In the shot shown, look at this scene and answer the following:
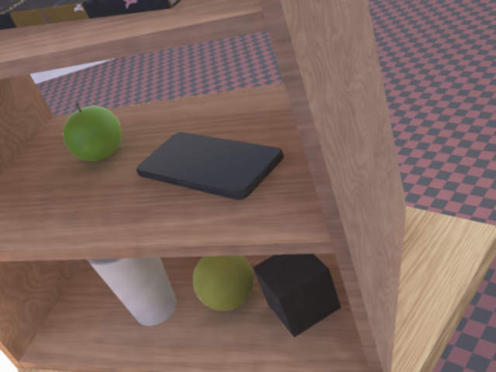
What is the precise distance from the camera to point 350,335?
0.574 m

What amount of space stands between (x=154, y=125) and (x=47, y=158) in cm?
13.2

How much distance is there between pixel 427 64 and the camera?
224.3 cm

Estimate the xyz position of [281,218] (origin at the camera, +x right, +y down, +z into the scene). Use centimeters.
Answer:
(2.7, 2.5, 46.2)

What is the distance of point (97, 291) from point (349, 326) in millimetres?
333

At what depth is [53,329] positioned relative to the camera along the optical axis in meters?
0.711

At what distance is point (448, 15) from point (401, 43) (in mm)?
270

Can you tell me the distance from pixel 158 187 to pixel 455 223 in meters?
0.342

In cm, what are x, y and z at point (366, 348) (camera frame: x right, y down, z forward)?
(9.9, 13.7, 49.4)

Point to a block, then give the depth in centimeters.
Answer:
(297,290), 56.5 centimeters

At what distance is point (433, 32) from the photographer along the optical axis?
243.9 cm

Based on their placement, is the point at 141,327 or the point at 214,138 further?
the point at 141,327

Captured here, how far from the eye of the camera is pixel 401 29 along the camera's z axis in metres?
2.547

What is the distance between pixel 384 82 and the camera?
223.4 centimetres

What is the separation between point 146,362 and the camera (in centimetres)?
62.5

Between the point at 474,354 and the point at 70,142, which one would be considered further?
the point at 474,354

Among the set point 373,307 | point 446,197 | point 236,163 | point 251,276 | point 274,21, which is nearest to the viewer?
point 274,21

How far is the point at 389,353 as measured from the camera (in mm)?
541

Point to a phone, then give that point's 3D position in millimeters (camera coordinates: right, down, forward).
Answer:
[211,164], at (-34, -20, 541)
